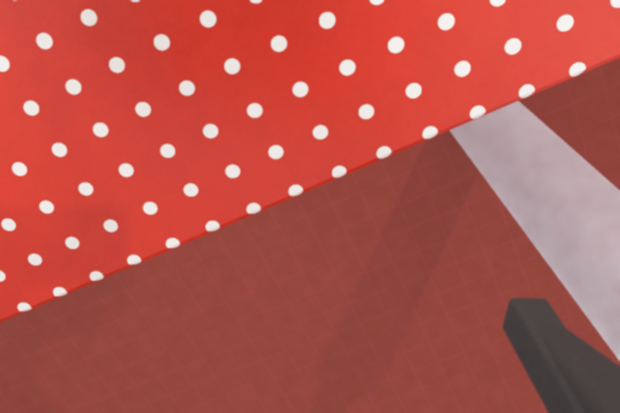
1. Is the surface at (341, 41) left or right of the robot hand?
Pretty sure it's right.
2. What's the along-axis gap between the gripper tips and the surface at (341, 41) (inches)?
3.3 in in the pointing direction.
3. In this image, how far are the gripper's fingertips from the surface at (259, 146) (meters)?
Roughly 0.083 m.
